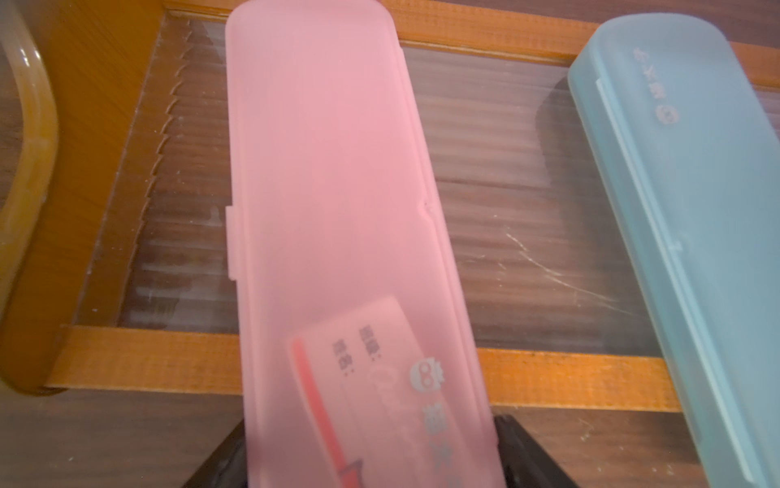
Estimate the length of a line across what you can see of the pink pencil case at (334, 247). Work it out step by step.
True span ≈ 7.7 cm
Edge pixels: (228, 258), (447, 237)
Span in pixels = √((447 - 228)² + (258 - 237)²) = 220 px
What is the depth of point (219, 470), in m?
0.067
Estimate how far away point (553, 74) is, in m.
0.165
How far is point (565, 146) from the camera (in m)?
0.155
